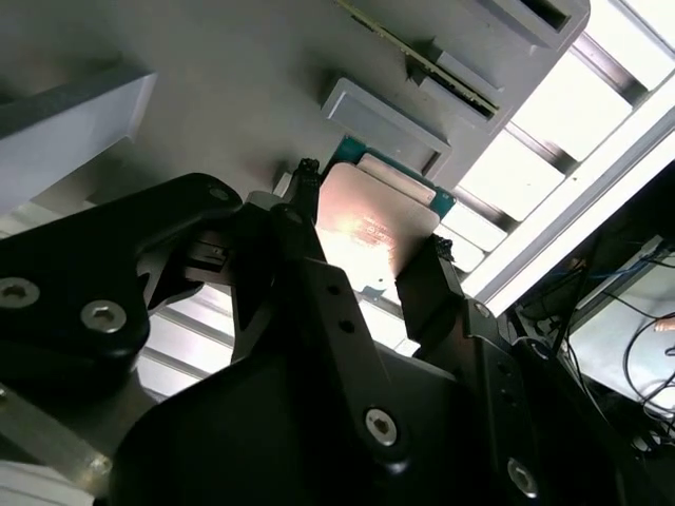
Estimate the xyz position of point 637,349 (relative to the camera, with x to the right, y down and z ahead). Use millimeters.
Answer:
(903, 294, 1237)

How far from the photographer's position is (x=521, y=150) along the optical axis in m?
0.20

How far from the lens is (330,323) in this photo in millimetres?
76

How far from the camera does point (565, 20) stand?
14.3 cm

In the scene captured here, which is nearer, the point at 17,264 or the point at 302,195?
the point at 17,264

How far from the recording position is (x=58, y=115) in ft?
0.40

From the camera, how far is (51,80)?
18.0 cm

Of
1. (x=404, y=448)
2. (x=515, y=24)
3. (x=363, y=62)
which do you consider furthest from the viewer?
(x=363, y=62)

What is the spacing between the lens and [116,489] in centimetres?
5.1

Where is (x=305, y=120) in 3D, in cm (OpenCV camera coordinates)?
(-1.3, -5.8, 18.6)

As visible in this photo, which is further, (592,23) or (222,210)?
(592,23)

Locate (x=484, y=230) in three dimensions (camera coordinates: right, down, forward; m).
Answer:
(0.080, -0.011, 0.224)

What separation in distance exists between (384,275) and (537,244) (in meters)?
0.12

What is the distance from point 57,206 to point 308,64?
14.8 centimetres

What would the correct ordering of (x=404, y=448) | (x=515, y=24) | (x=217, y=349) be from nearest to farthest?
(x=404, y=448) → (x=515, y=24) → (x=217, y=349)

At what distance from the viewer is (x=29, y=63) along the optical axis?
6.94 inches

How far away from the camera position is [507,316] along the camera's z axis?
4.007 feet

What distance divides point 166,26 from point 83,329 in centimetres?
15.1

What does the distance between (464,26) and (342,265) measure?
0.11m

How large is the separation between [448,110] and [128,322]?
0.16m

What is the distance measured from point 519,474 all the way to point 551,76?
17.3 cm

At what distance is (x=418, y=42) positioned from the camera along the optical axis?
0.552 ft
